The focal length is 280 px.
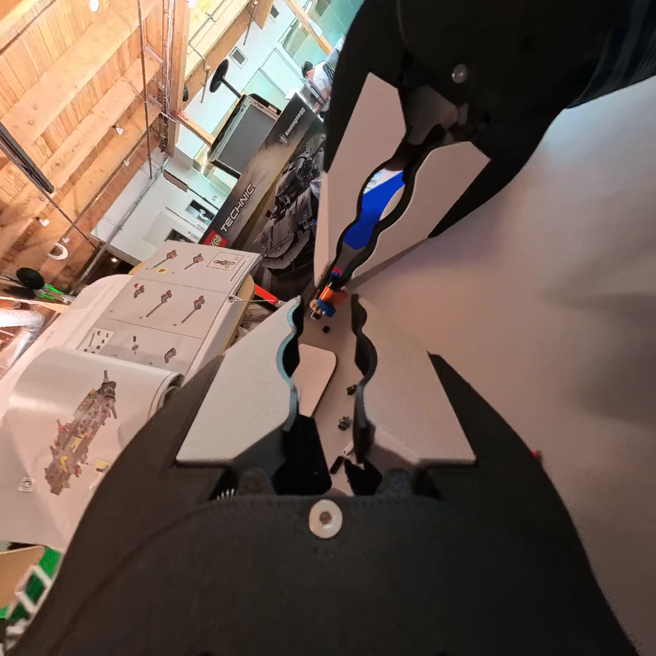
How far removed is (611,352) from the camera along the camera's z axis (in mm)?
190

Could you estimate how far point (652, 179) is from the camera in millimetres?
224

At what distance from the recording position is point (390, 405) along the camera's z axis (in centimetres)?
7.5

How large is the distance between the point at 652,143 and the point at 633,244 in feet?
0.36

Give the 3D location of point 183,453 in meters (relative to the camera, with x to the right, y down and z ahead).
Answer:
(-0.034, 0.029, 0.064)

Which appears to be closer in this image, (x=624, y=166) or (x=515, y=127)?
(x=515, y=127)

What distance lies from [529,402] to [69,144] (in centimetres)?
646.4

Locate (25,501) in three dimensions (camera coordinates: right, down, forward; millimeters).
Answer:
(-348, 200, 317)

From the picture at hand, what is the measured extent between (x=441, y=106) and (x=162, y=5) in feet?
20.54

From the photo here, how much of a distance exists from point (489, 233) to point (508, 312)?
0.398ft

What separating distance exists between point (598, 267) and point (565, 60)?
186mm

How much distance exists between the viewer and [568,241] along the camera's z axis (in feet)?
0.82

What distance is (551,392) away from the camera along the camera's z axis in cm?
20.4

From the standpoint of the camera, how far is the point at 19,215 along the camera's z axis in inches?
158.76

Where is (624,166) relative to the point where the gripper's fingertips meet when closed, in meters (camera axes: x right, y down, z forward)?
(0.265, -0.129, 0.094)

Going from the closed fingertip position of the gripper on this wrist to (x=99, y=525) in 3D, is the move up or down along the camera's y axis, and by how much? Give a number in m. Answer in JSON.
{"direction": "down", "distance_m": 0.053}

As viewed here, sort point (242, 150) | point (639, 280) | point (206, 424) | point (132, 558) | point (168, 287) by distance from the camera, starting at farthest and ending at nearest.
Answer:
point (242, 150) > point (168, 287) > point (639, 280) > point (206, 424) > point (132, 558)

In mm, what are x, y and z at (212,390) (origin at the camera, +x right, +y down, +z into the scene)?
(-34, 18, 80)

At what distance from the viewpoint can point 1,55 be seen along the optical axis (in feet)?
9.05

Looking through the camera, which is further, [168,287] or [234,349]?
[168,287]

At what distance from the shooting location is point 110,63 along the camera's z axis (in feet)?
13.24

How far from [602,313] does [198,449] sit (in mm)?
276

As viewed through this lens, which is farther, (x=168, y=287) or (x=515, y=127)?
(x=168, y=287)

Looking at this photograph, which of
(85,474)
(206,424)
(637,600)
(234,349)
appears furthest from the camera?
(85,474)

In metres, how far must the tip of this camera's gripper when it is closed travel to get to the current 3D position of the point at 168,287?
0.39

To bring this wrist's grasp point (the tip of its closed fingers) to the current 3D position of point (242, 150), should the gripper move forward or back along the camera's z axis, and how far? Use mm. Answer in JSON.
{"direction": "forward", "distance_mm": 632}

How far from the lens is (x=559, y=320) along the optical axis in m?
0.23
